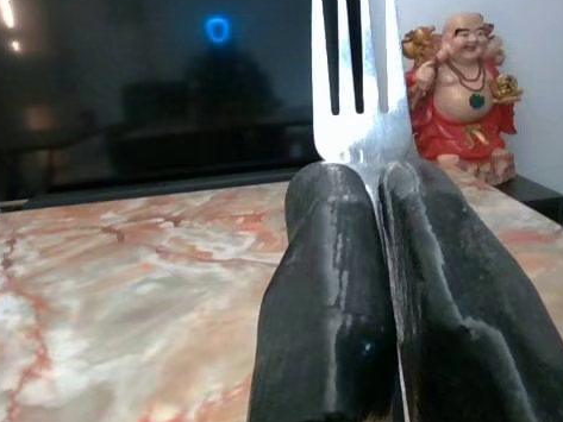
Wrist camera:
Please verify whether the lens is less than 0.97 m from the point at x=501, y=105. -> no
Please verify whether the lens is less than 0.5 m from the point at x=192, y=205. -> no
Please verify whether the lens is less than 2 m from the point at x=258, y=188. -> yes
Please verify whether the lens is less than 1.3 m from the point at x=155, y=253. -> yes
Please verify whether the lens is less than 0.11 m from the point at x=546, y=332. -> yes
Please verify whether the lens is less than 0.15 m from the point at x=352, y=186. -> yes
